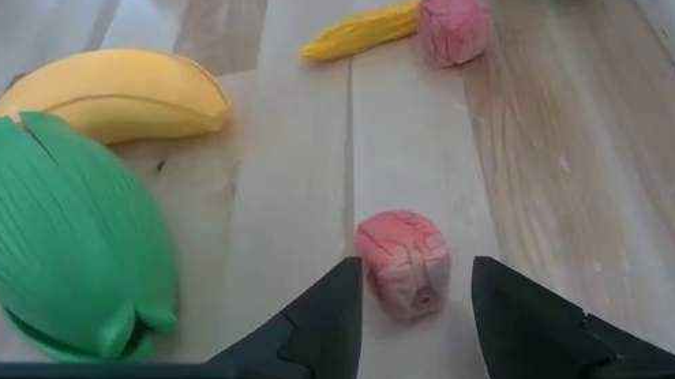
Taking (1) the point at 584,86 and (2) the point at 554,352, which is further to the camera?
(1) the point at 584,86

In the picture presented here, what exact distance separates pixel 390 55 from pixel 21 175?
13.6 centimetres

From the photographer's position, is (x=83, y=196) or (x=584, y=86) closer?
(x=83, y=196)

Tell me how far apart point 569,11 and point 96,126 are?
0.640 feet

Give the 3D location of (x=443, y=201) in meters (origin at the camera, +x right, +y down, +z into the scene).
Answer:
(0.035, 0.004, 0.143)

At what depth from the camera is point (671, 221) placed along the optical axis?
12.2cm

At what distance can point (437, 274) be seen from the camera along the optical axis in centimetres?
11.3

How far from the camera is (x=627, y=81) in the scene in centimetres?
15.4

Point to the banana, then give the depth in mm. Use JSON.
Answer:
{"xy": [116, 93], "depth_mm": 169}

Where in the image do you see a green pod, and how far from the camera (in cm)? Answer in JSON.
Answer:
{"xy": [62, 236], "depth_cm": 11.9}

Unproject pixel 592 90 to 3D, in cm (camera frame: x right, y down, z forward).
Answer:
(9.4, -3.6, 15.5)

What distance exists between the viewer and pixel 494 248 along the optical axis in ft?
0.427

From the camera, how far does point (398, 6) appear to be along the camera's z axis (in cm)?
18.8

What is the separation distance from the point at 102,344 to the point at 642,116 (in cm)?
17.8

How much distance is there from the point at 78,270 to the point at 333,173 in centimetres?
8.1

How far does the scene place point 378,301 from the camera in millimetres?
121

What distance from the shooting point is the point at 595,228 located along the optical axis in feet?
0.415

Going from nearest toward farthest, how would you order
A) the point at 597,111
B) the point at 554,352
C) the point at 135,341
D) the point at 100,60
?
1. the point at 554,352
2. the point at 135,341
3. the point at 597,111
4. the point at 100,60

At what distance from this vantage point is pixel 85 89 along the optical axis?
17.0 centimetres
